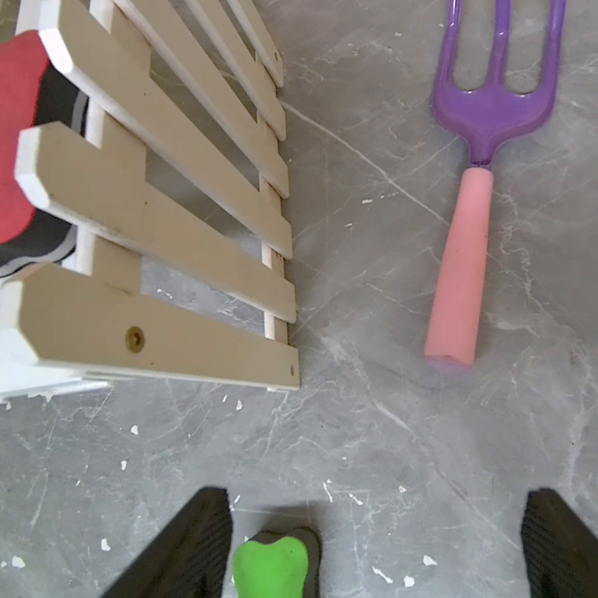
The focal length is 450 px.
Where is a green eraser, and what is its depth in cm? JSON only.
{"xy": [271, 566], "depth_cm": 21.0}
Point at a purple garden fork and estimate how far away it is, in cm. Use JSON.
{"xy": [490, 114], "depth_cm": 26.6}
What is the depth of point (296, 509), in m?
0.235
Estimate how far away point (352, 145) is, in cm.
28.9
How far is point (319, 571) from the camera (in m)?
0.219
